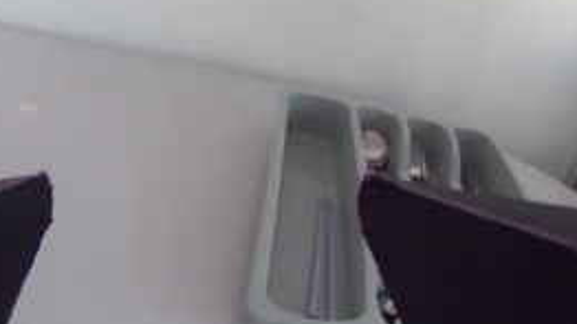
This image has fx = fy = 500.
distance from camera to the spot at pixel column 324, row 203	505 millimetres
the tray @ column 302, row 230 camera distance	462 millimetres
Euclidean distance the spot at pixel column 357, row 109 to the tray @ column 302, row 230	201 millimetres
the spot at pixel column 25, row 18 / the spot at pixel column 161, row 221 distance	541 millimetres
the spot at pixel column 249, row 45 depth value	786 millimetres
